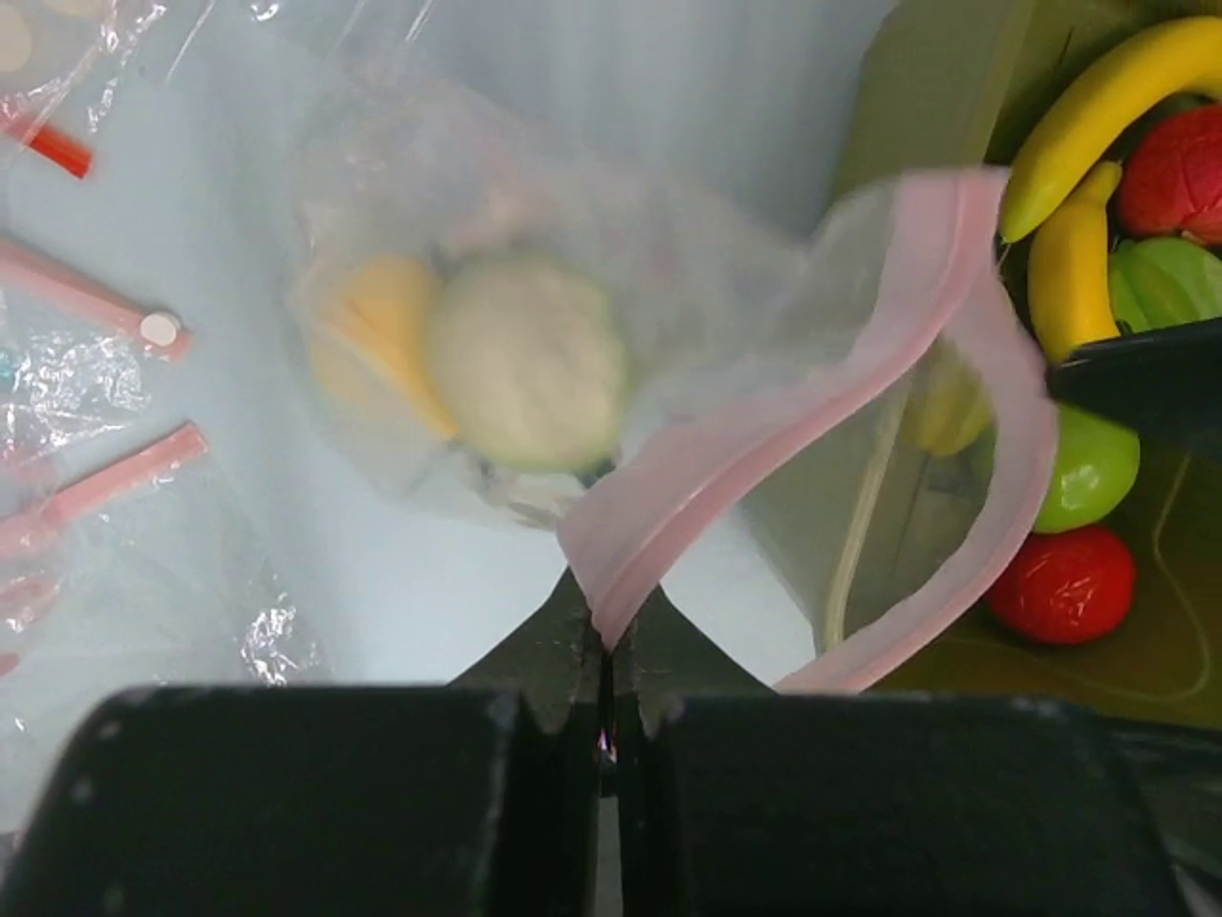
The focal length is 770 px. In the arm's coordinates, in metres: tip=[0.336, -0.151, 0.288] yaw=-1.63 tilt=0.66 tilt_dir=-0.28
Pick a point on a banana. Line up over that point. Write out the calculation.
Banana: at (1066, 268)
Spot straight below the gripper: (523, 374)
Error right in the image ~ 0.279 m
Error up in the image ~ 0.044 m
Image right, in the arm's axes = (cos(yaw), sin(yaw)) = (cos(-1.63), sin(-1.63)) = (-0.059, -0.998)
Image up, in the arm's axes = (-sin(yaw), cos(yaw)) = (0.998, -0.059)
Move = error right * image right + error up * image up = 0.279 * (-0.059, -0.998) + 0.044 * (0.998, -0.059) = (0.027, -0.281) m
New position = tip + move = (0.336, -0.151) + (0.027, -0.281) = (0.363, -0.432) m
Length of the move = sqrt(0.027**2 + (-0.281)**2) = 0.282 m
Lined up already (within 0.02 m)? 0.282 >= 0.02, so no
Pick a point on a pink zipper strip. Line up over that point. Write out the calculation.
Pink zipper strip: at (73, 297)
Spot straight below the gripper: (523, 374)
Error right in the image ~ -0.204 m
Error up in the image ~ 0.034 m
Image right, in the arm's axes = (cos(yaw), sin(yaw)) = (cos(-1.63), sin(-1.63)) = (-0.059, -0.998)
Image up, in the arm's axes = (-sin(yaw), cos(yaw)) = (0.998, -0.059)
Move = error right * image right + error up * image up = -0.204 * (-0.059, -0.998) + 0.034 * (0.998, -0.059) = (0.046, 0.202) m
New position = tip + move = (0.336, -0.151) + (0.046, 0.202) = (0.382, 0.051) m
Length of the move = sqrt(0.046**2 + 0.202**2) = 0.207 m
Lined up already (within 0.02 m)? 0.207 >= 0.02, so no
